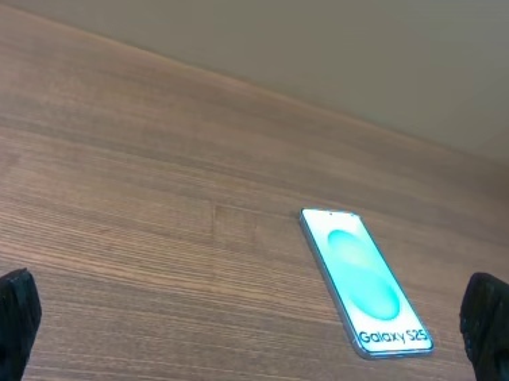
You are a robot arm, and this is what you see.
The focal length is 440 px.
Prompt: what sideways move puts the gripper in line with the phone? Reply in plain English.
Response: It comes to 97 mm to the right.

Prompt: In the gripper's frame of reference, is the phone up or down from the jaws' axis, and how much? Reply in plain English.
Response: The phone is 201 mm down.

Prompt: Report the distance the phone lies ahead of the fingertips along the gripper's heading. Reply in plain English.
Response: Approx. 165 mm.

